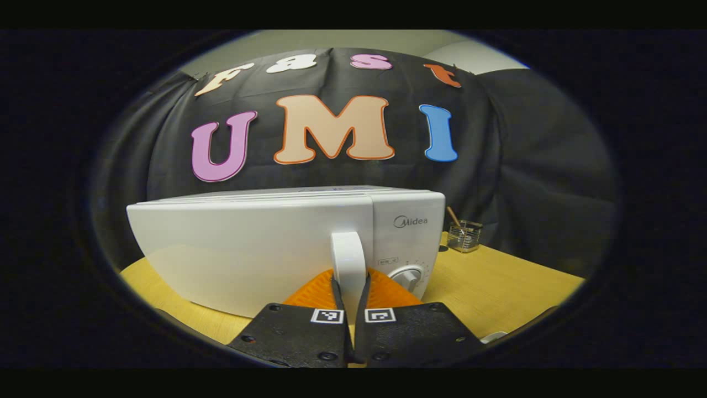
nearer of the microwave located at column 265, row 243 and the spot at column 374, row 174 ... The microwave located at column 265, row 243
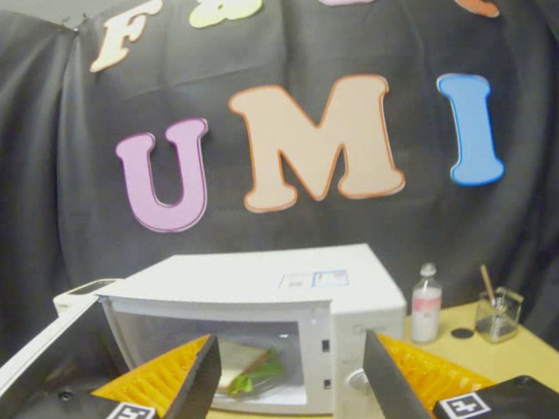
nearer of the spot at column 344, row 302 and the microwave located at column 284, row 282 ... The spot at column 344, row 302
